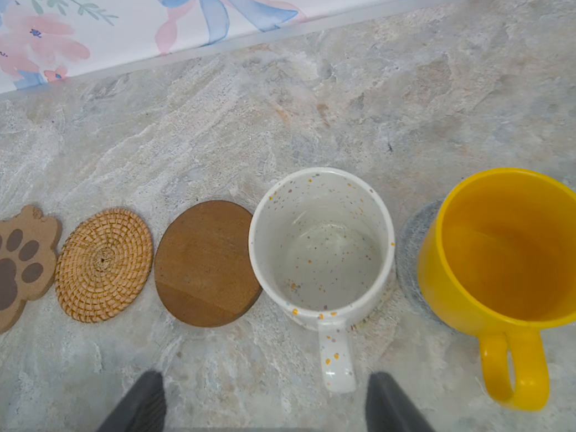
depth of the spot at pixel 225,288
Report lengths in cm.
32.9
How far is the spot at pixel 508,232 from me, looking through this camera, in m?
0.286
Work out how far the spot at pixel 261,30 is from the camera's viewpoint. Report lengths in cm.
46.1
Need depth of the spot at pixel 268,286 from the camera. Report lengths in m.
0.231
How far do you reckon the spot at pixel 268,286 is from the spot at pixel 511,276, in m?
0.185
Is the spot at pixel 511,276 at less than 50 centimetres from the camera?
Yes
